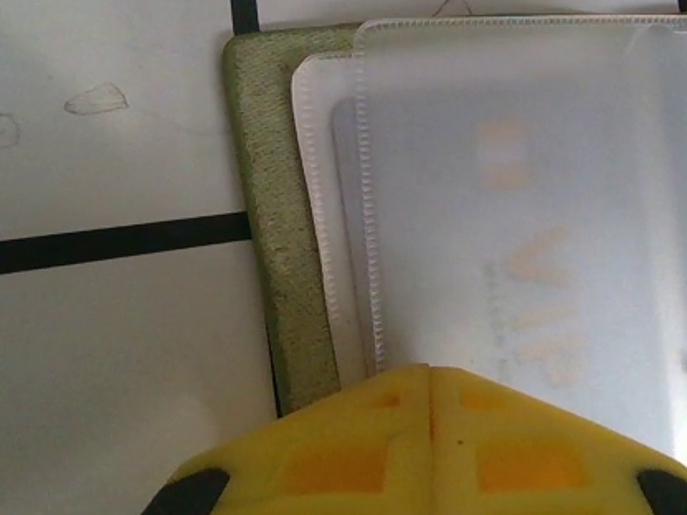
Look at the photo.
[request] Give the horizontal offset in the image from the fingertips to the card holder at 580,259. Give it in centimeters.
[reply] Looks like 2.5 cm right.
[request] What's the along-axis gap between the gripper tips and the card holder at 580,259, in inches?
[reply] About 0.7 in, forward only.
